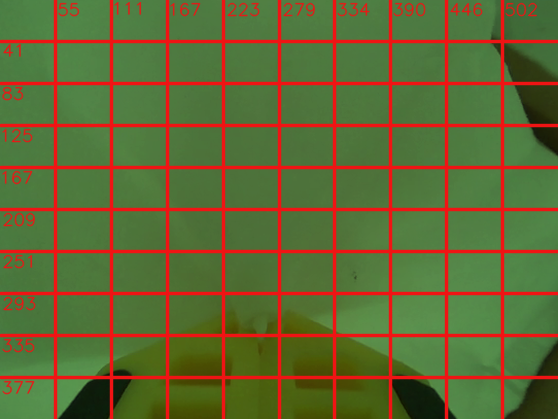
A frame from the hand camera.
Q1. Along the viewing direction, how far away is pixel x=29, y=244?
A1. That's 4.4 inches.

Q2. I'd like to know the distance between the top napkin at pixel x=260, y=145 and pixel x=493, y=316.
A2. Somewhere around 3.6 inches.

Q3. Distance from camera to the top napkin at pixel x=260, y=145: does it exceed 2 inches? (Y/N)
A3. Y

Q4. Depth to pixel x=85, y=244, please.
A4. It's about 4.4 inches away.

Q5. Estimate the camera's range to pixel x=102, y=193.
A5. Estimated at 4.4 inches.

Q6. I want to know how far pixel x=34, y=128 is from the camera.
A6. The camera is 4.3 inches from pixel x=34, y=128.

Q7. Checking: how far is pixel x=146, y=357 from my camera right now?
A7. Pixel x=146, y=357 sits about 2.7 inches away.

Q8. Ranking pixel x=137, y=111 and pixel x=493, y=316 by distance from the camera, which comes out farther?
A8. Pixel x=493, y=316.

